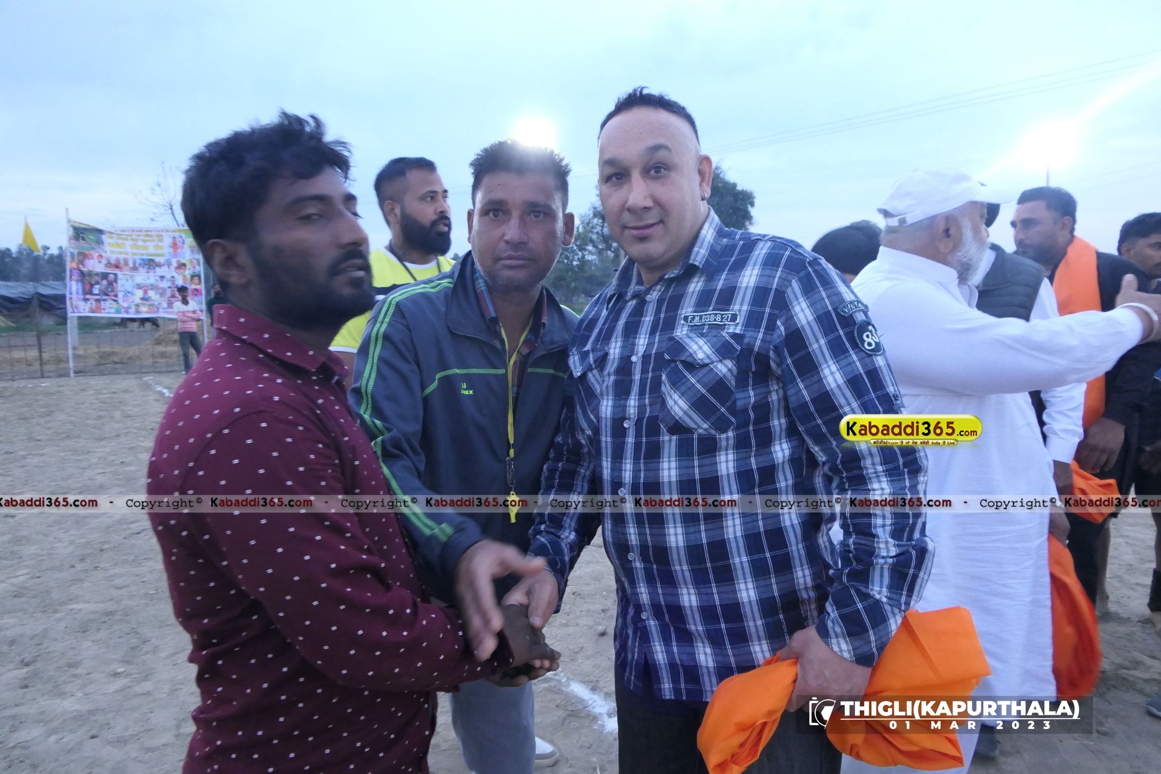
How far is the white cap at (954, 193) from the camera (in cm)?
160.0
